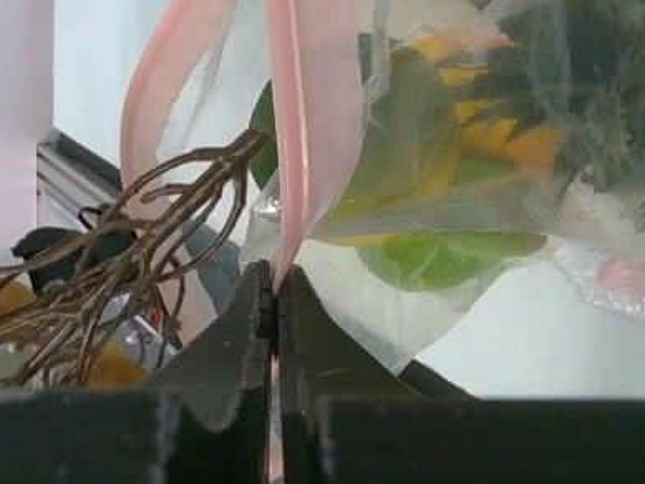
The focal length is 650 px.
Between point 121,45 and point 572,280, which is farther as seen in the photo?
point 121,45

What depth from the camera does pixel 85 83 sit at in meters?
0.78

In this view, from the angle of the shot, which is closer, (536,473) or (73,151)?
(536,473)

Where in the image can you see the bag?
(574,130)

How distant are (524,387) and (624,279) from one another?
0.345 feet

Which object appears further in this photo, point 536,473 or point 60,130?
point 60,130

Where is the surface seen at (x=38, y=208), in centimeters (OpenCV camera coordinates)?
(-42.9, -5.1, 95.3)

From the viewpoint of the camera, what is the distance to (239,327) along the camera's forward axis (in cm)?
10.3

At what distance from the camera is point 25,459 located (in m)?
0.03

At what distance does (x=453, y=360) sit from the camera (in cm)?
45.8

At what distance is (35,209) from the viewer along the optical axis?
958 millimetres

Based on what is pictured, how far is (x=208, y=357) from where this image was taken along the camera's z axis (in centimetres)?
9.2

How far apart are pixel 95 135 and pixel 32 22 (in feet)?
0.66

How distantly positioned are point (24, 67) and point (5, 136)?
10.2cm

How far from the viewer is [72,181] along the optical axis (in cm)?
85.2

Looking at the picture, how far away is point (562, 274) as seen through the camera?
0.39 m

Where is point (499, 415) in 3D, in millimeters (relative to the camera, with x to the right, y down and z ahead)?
(9, 9, 35)
